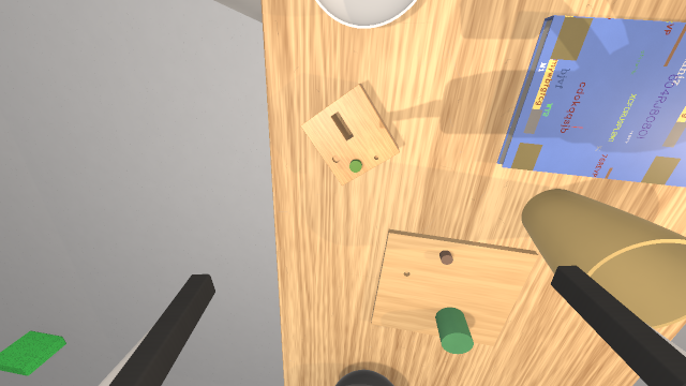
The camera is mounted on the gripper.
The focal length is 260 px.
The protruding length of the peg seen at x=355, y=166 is 0.3 inches.
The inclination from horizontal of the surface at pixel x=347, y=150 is 0°.
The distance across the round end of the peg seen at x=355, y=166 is 0.5 inches.
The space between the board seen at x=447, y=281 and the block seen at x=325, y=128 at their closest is 3.7 inches.
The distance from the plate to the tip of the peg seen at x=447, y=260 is 0.4 inches.
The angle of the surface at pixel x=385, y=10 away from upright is 40°.
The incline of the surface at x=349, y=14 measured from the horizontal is 53°.
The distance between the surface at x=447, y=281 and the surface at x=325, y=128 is 10.5 inches.
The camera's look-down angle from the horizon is 65°.
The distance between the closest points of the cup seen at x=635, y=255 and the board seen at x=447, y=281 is 0.8 inches.
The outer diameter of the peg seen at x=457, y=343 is 1.6 inches.
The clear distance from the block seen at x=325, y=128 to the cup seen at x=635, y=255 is 6.5 inches.
